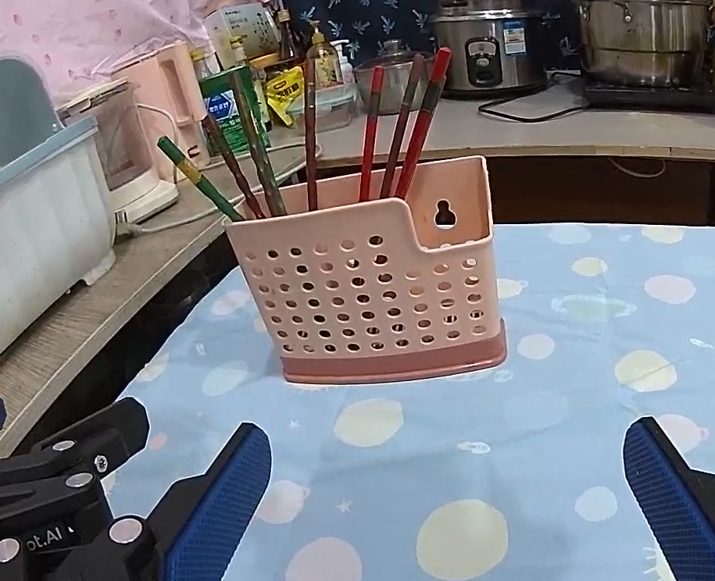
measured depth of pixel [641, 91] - 71.3 cm
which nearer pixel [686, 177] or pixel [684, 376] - pixel [684, 376]
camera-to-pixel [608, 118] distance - 71.9 cm
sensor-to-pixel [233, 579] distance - 25.5 cm
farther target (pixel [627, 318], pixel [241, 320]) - pixel [241, 320]
